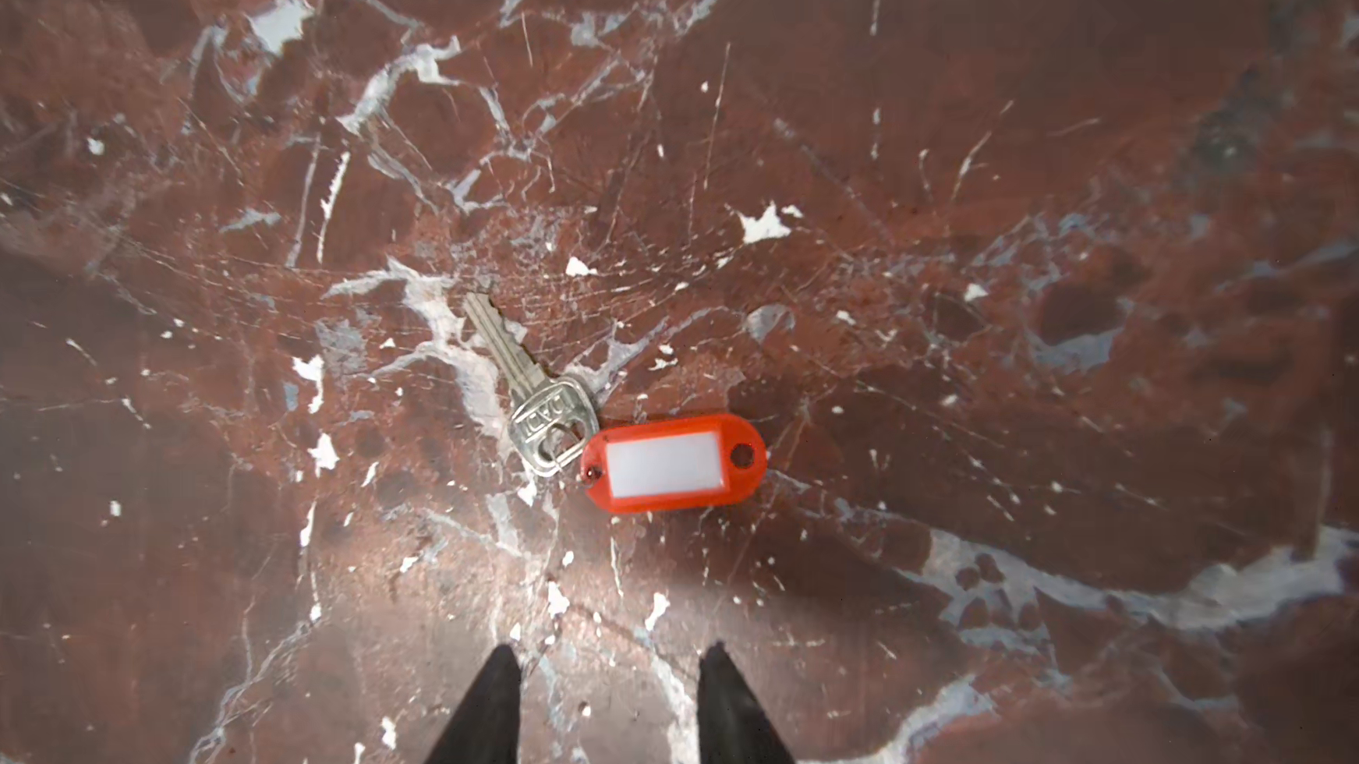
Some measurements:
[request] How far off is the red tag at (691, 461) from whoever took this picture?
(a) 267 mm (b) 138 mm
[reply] (b)
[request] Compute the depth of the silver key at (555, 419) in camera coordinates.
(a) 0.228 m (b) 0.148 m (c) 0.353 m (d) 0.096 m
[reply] (b)
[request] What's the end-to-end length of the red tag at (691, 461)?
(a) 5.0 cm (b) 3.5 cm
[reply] (a)
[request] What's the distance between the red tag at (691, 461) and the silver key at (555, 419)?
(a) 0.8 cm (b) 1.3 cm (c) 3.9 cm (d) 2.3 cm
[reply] (c)
